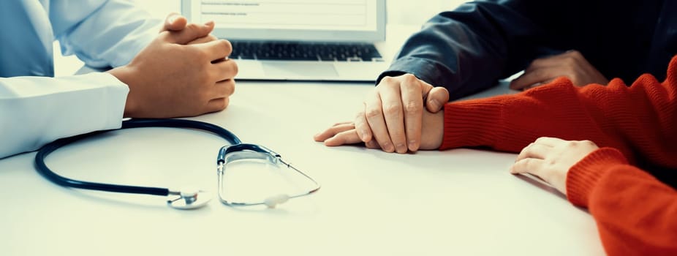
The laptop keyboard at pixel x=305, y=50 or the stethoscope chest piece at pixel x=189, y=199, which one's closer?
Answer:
stethoscope chest piece
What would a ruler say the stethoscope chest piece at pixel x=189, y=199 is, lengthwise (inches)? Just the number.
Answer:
2.0
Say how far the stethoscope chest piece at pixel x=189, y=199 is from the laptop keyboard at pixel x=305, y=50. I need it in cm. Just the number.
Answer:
74.7
